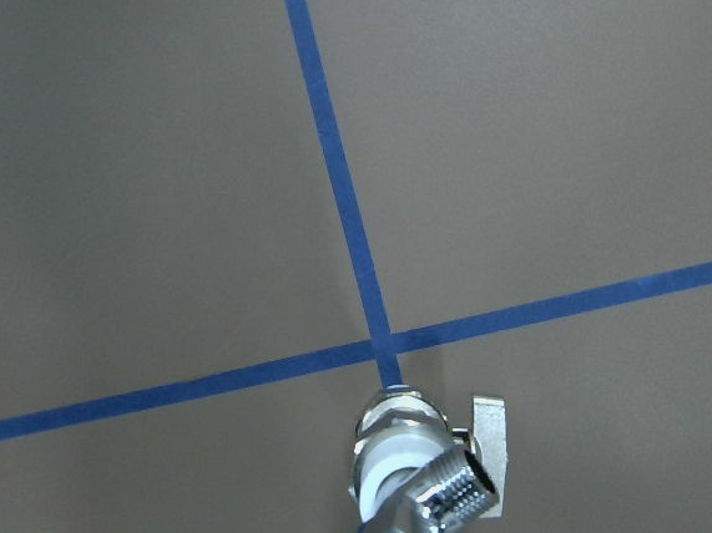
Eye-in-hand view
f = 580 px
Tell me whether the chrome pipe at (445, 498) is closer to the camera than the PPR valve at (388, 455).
Yes

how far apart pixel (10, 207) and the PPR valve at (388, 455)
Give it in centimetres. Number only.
22.9

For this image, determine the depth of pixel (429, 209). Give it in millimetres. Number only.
275

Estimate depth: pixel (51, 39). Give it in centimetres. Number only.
28.6

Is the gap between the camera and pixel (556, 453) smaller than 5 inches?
No

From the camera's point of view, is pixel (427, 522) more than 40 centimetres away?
No

